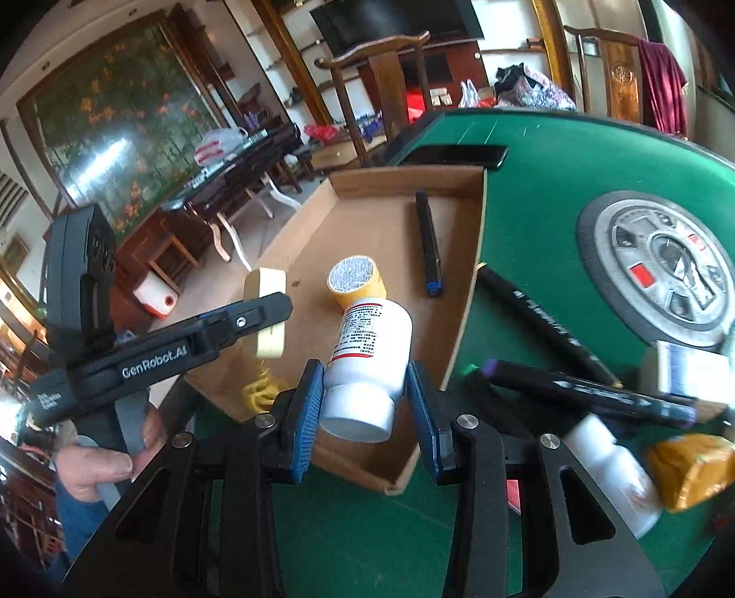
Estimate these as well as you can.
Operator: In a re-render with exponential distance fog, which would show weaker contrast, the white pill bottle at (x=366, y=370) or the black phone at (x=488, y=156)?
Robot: The black phone.
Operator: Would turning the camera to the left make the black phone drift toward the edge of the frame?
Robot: Yes.
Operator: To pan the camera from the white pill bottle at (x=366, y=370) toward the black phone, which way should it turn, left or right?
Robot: Right.
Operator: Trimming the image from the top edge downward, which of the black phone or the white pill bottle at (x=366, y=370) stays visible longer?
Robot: The white pill bottle.
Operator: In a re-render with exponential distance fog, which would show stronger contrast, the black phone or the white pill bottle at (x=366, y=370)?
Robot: The white pill bottle.
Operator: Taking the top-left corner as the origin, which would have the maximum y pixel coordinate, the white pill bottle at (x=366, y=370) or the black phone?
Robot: The white pill bottle.
